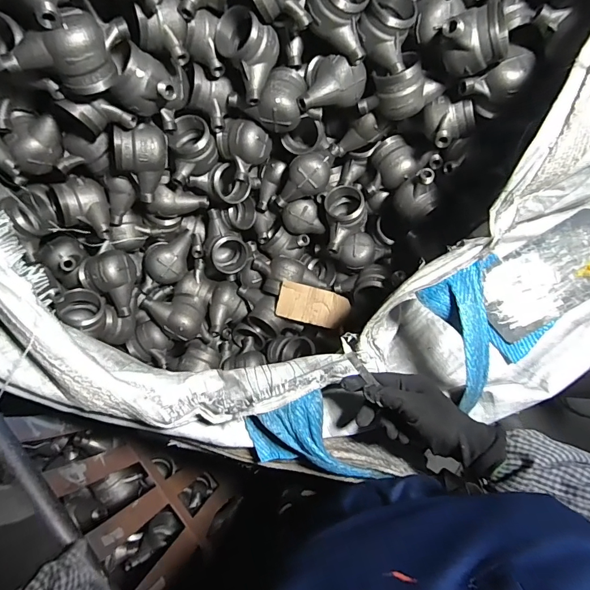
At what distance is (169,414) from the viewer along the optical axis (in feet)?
1.654

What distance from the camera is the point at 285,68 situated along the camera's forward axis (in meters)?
0.685

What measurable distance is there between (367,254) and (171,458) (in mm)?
653

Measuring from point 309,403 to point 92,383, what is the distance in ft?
0.894

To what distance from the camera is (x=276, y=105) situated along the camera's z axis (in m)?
0.660

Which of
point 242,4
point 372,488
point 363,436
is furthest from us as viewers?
point 242,4

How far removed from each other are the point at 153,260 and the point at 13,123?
0.317 meters

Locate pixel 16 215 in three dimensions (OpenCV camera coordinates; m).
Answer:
(-0.453, -0.129, 0.648)

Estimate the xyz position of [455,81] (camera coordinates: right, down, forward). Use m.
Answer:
(0.252, -0.335, 0.626)

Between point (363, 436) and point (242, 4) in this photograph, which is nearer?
point (363, 436)

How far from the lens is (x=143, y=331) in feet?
2.753

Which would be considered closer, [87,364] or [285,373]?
[87,364]

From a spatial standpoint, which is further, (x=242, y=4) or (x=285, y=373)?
(x=242, y=4)

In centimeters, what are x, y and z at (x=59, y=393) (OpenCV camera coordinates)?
(-29.7, 12.4, 50.3)

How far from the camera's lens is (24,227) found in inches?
26.47

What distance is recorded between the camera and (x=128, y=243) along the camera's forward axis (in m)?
0.813

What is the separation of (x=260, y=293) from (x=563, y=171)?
56.8 cm

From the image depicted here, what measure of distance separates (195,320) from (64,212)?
308 mm

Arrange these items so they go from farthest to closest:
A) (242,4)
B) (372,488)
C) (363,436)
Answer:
(242,4) → (363,436) → (372,488)

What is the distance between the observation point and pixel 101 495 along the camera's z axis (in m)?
0.823

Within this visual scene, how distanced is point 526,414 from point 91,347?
1261mm

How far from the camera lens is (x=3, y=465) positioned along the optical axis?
1.582 feet

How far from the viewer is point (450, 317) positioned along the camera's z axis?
521 millimetres
